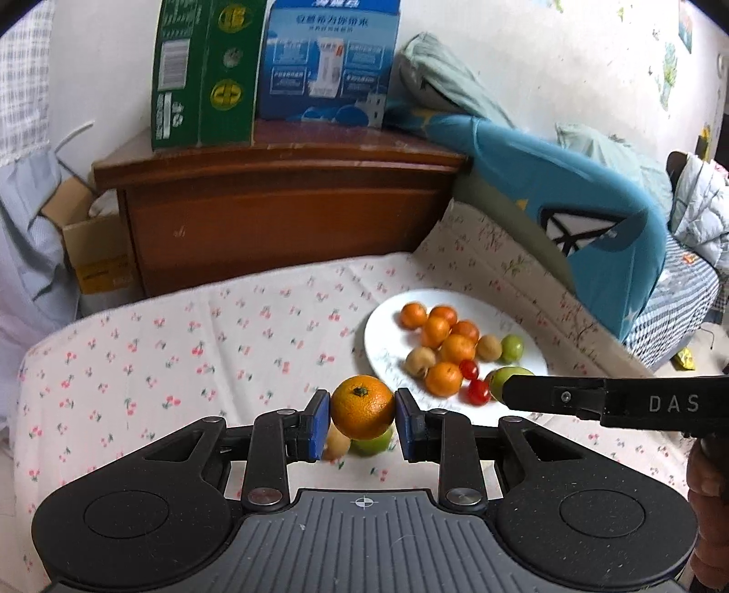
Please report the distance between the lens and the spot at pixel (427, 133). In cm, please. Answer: 52.4 cm
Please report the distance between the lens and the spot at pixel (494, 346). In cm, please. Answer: 34.6 cm
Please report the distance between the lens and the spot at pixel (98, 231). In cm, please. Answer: 39.7 cm
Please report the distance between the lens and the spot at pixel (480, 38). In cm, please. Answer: 67.8 cm
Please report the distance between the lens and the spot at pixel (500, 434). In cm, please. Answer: 9.2 cm
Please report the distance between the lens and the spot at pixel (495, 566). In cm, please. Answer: 4.1 cm
